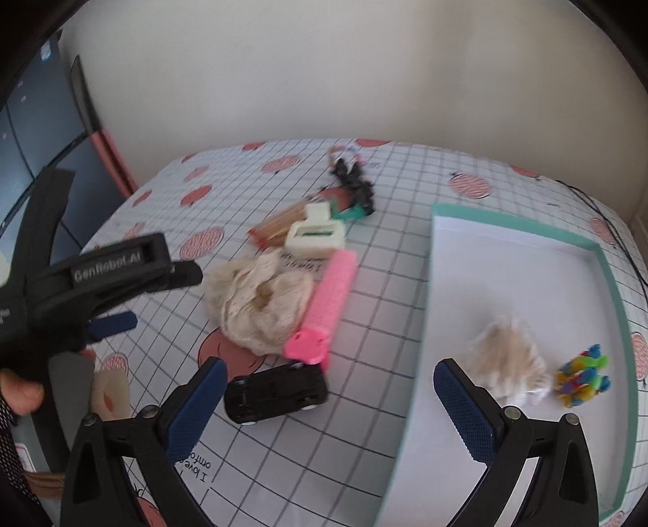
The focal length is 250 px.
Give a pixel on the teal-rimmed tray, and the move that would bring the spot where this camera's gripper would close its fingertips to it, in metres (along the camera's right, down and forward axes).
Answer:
(519, 220), offset (0.197, -0.102, 0.069)

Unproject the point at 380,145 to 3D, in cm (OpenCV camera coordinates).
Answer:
(9.3, -24.6, 39.1)

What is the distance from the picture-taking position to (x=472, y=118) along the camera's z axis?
0.323m

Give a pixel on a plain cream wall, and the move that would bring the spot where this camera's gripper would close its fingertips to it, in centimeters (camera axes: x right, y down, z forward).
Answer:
[324,69], offset (-1.0, -46.2, 23.1)

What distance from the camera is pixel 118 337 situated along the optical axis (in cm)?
22.8

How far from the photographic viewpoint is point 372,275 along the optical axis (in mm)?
222

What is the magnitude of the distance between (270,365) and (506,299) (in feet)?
0.679

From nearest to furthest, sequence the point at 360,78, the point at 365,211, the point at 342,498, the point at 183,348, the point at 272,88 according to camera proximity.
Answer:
the point at 342,498, the point at 183,348, the point at 365,211, the point at 360,78, the point at 272,88

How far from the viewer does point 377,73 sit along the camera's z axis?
33.3cm

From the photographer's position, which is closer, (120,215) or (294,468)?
(294,468)

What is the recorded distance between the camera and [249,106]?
484 mm

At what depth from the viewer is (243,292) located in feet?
0.608

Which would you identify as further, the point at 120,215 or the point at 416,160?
the point at 120,215

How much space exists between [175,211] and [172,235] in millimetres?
87

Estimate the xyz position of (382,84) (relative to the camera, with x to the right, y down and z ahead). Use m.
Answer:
(0.101, -0.373, 0.348)

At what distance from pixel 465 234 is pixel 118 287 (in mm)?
284

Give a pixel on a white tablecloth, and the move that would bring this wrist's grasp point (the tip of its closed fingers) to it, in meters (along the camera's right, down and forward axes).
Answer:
[376,317], offset (0.037, -0.010, 0.067)

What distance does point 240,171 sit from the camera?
16.81 inches

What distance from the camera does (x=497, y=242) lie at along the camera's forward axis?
214 mm

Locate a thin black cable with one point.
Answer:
(610, 225)

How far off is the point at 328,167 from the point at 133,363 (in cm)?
38.3
